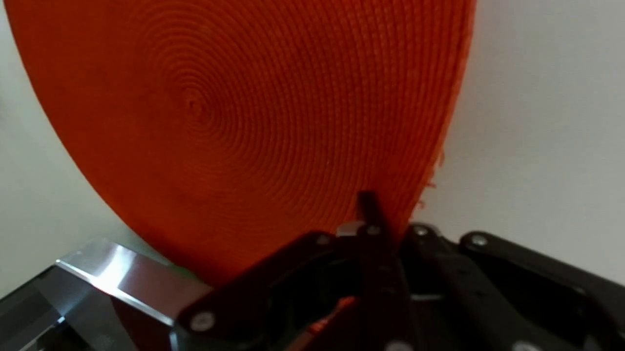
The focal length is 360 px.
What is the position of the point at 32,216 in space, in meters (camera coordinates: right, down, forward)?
(-0.358, 0.051, 0.456)

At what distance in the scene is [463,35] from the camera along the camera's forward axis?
0.429ft

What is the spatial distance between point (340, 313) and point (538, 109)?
133 millimetres

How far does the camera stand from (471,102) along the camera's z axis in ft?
0.561

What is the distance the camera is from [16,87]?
333 millimetres

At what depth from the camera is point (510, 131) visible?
17.0cm

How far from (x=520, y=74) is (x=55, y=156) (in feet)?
1.339

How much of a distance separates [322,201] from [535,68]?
4.64 inches

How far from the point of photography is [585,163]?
0.538ft

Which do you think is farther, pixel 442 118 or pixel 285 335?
pixel 442 118

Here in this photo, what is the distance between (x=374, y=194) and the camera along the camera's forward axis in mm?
162

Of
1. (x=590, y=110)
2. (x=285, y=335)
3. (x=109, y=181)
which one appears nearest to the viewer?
(x=285, y=335)

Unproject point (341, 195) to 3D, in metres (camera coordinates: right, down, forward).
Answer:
(0.015, 0.010, 0.189)

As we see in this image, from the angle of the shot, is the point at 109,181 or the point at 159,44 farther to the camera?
the point at 109,181

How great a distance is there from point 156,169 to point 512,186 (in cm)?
23.9

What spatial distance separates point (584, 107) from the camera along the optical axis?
0.154 metres

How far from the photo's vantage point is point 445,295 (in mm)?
95

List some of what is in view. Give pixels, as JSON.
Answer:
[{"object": "placemat", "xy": [254, 112]}]
